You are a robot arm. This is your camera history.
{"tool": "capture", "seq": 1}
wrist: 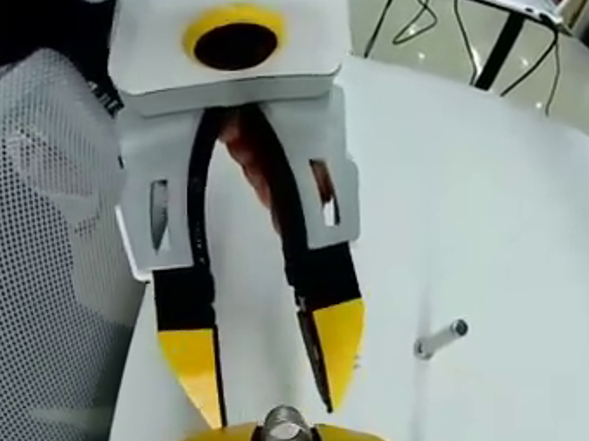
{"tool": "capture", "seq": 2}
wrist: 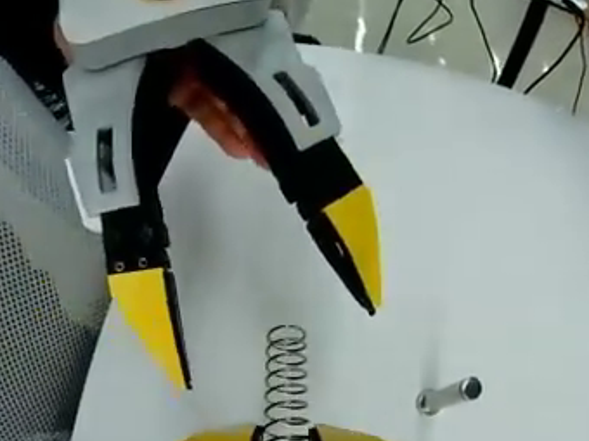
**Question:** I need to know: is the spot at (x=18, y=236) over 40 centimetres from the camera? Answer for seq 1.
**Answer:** No.

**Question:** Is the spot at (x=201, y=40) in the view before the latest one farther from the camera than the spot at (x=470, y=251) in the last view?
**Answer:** No.

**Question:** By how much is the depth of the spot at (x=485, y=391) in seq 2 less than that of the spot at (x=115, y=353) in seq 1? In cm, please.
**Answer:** 4.9 centimetres.

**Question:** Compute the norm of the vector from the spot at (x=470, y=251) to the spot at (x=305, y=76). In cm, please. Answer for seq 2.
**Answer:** 21.1 centimetres.

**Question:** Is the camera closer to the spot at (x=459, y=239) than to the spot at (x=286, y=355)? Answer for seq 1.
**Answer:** No.

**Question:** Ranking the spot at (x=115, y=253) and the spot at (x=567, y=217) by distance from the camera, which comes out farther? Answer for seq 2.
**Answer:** The spot at (x=567, y=217).

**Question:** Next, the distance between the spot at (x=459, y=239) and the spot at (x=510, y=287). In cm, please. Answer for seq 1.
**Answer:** 7.0 centimetres.

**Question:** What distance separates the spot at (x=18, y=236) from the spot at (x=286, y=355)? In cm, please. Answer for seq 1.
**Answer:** 20.0 centimetres.

